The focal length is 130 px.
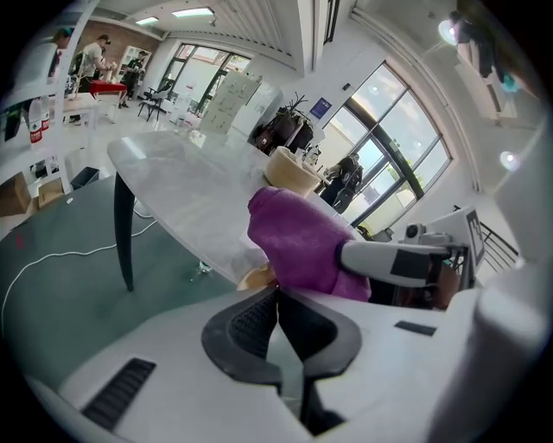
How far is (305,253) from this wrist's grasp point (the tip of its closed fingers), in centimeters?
3.3

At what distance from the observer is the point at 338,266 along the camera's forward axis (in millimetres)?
96

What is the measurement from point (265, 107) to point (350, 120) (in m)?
2.102

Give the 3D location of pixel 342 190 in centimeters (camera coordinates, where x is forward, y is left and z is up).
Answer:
(163.4, -91.7, 43.3)

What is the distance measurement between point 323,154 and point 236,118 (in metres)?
2.239

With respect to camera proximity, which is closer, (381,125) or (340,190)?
(340,190)

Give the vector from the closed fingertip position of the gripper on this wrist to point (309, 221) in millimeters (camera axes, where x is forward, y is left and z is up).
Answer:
(2, -22, 55)

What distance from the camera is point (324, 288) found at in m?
0.094

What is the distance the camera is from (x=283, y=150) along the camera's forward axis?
1.228 feet

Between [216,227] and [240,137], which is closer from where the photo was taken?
[216,227]

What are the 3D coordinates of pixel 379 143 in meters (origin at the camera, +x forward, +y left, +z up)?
(2.502, -2.675, 2.034)

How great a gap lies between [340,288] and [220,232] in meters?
0.133

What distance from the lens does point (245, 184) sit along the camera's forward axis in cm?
26.6

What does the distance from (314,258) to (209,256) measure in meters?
0.098

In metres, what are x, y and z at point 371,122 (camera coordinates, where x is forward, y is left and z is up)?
(2.328, -2.414, 2.502)

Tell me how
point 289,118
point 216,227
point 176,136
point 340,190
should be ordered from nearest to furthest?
1. point 216,227
2. point 176,136
3. point 340,190
4. point 289,118

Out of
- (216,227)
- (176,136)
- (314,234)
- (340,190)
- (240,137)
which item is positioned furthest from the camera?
(240,137)

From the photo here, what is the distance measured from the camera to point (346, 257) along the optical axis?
9.3 cm

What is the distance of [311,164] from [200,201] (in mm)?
2925

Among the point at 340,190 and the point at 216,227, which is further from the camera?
the point at 340,190

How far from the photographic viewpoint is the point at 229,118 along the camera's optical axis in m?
2.355

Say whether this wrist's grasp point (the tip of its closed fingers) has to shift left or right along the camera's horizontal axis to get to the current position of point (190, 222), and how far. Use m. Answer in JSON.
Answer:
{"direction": "left", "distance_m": 0.099}

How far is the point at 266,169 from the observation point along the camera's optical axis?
1.169ft

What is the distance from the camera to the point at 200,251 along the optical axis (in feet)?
0.380

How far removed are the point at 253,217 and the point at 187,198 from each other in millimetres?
94

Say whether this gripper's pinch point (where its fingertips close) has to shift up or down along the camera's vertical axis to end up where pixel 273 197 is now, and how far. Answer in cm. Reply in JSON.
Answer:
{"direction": "up", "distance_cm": 7.6}

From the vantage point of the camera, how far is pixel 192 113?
2618 mm
